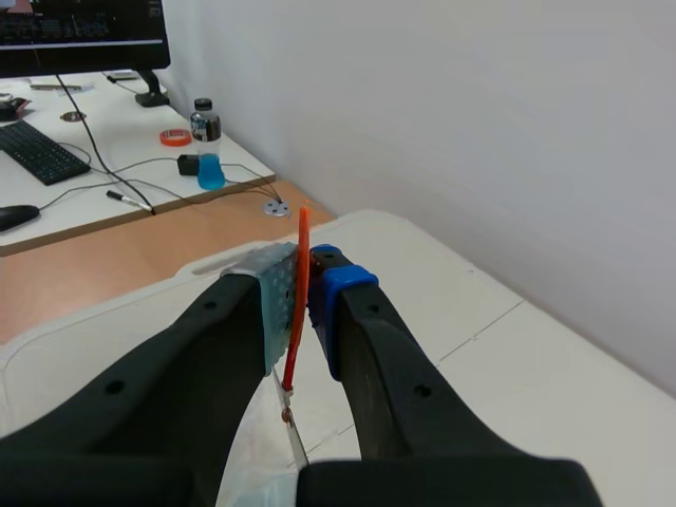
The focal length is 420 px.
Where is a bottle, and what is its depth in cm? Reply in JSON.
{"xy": [205, 121], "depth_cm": 95.8}
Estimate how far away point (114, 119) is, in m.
1.352
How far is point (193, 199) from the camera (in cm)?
103.1
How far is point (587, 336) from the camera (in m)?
0.627
